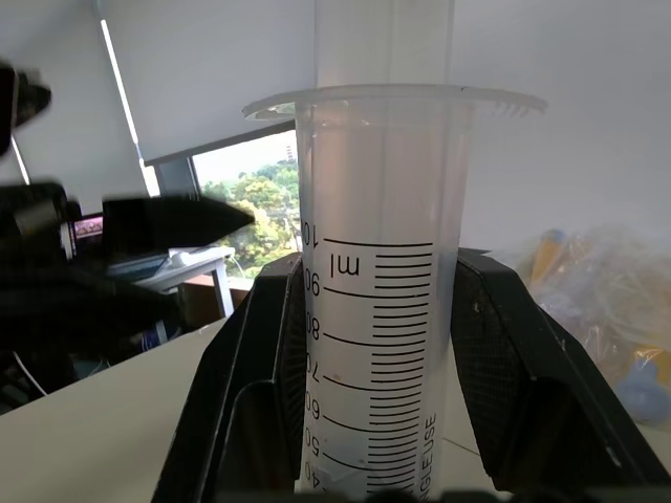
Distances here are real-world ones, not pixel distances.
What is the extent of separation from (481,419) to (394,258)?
0.032m

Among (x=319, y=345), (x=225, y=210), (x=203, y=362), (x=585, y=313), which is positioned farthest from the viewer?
(x=585, y=313)

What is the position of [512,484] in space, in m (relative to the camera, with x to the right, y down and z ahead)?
(0.029, 0.038, 0.066)

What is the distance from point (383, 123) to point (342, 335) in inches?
1.58

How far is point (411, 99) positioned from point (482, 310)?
0.128ft

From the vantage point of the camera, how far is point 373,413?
3.22 inches

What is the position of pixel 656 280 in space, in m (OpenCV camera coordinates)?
(0.307, 0.028, 0.384)

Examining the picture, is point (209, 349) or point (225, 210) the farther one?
point (225, 210)

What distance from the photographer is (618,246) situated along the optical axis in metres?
0.427

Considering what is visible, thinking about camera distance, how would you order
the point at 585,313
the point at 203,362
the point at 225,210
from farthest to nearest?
the point at 585,313
the point at 225,210
the point at 203,362

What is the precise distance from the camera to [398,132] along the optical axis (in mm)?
71

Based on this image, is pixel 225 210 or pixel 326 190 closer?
pixel 326 190

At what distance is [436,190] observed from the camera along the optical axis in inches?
2.94

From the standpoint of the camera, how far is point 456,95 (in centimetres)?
7.4

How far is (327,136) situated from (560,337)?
0.050 m

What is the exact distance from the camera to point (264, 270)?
3.38 inches

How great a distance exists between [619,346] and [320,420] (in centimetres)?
33.4

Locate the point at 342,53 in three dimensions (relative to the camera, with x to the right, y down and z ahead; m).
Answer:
(0.002, -0.036, 0.075)

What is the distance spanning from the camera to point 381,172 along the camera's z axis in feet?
0.234

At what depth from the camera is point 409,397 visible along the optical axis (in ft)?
0.272

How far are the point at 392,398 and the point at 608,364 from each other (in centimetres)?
31.3

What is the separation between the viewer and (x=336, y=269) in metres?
0.077

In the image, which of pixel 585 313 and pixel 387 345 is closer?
pixel 387 345
